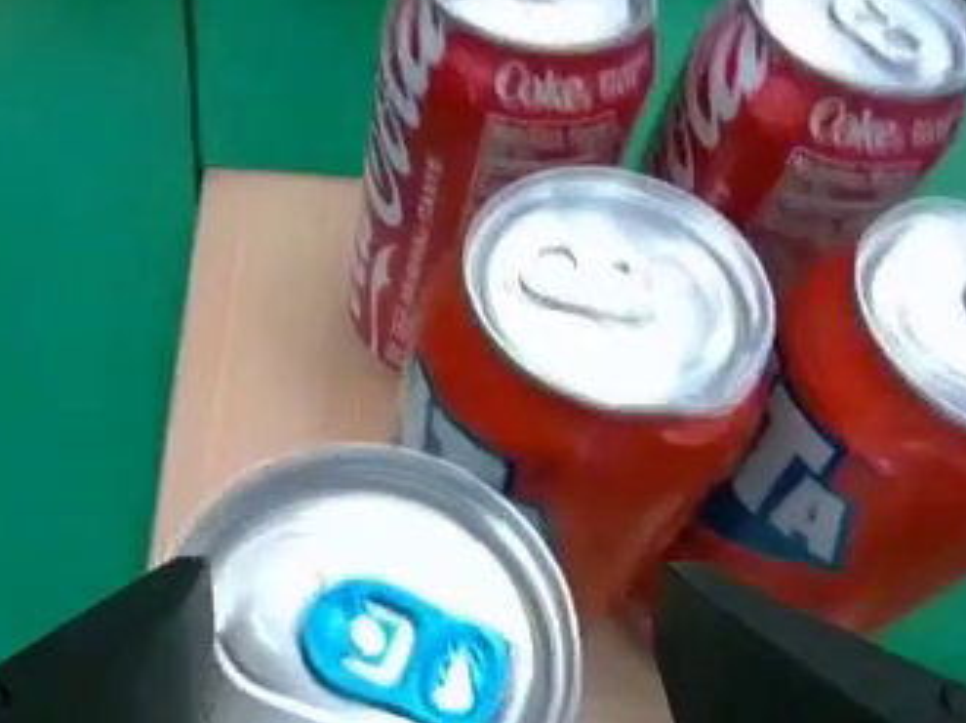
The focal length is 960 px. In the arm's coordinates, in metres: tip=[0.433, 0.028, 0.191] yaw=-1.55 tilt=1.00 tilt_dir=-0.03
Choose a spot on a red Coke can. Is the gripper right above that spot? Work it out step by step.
Red Coke can: pixel (510, 92)
Going straight down, the gripper lands at: (429, 640)
Error right in the image: about 0.026 m
Error up in the image: about 0.130 m
Image right, in the arm's axes = (cos(yaw), sin(yaw)) = (cos(-1.55), sin(-1.55)) = (0.021, -1.000)
Image up, in the arm's axes = (-sin(yaw), cos(yaw)) = (1.000, 0.021)
Move = error right * image right + error up * image up = 0.026 * (0.021, -1.000) + 0.130 * (1.000, 0.021) = (0.131, -0.023) m
Goal = tip + move = (0.433, 0.028) + (0.131, -0.023) = (0.564, 0.005) m
Length of the move = sqrt(0.131^2 + (-0.023)^2) = 0.133 m
Lined up (within 0.02 m)? 0.133 >= 0.02, so no
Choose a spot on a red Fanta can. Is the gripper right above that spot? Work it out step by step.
Red Fanta can: pixel (961, 393)
Going straight down, the gripper lands at: (429, 640)
Error right in the image: about 0.093 m
Error up in the image: about 0.050 m
Image right, in the arm's axes = (cos(yaw), sin(yaw)) = (cos(-1.55), sin(-1.55)) = (0.021, -1.000)
Image up, in the arm's axes = (-sin(yaw), cos(yaw)) = (1.000, 0.021)
Move = error right * image right + error up * image up = 0.093 * (0.021, -1.000) + 0.050 * (1.000, 0.021) = (0.052, -0.092) m
Goal = tip + move = (0.433, 0.028) + (0.052, -0.092) = (0.485, -0.064) m
Length of the move = sqrt(0.052^2 + (-0.092)^2) = 0.106 m
Lined up (within 0.02 m)? 0.106 >= 0.02, so no
